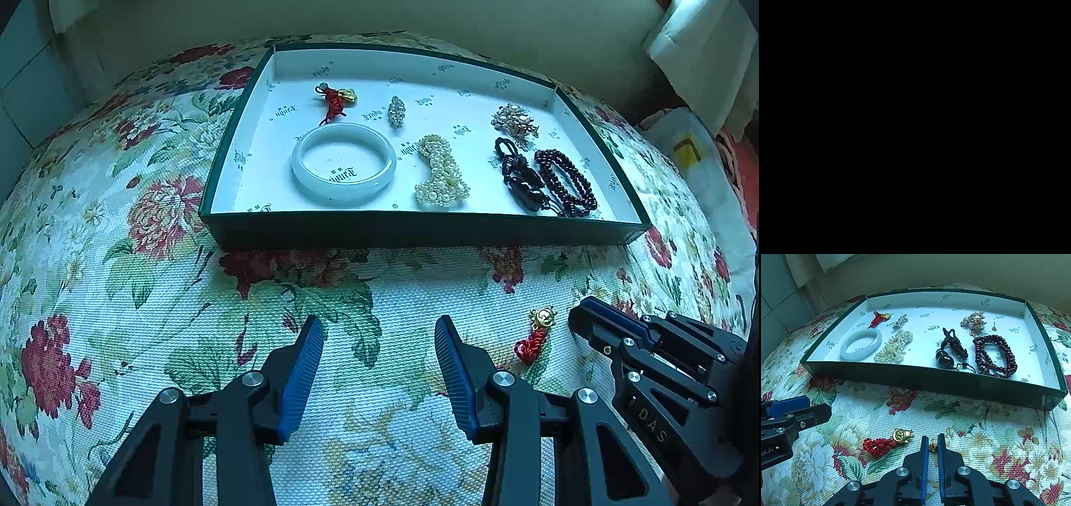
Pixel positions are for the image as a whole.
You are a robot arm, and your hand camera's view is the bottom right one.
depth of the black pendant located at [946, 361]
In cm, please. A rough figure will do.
16 centimeters.
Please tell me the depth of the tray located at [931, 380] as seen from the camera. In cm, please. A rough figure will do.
14 centimeters.
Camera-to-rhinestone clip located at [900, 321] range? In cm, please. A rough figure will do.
24 centimeters.
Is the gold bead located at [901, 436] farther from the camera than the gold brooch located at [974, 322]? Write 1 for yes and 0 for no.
0
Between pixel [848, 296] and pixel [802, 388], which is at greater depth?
Pixel [848, 296].
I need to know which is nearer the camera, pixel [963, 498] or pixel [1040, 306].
Pixel [963, 498].
